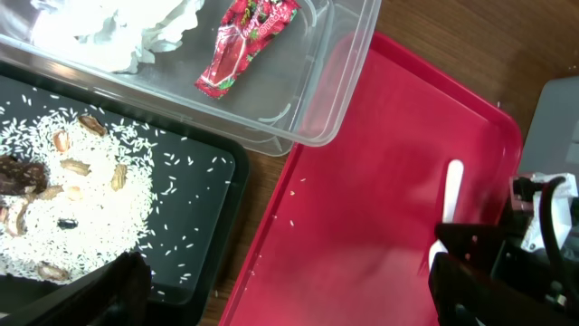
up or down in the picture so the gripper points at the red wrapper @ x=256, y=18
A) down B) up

B

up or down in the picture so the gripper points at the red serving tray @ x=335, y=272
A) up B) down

B

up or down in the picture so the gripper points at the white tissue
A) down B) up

B

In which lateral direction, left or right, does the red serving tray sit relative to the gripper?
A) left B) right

B

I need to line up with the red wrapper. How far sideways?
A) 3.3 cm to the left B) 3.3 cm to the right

A

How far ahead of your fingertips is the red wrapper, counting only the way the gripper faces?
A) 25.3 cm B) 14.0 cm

A

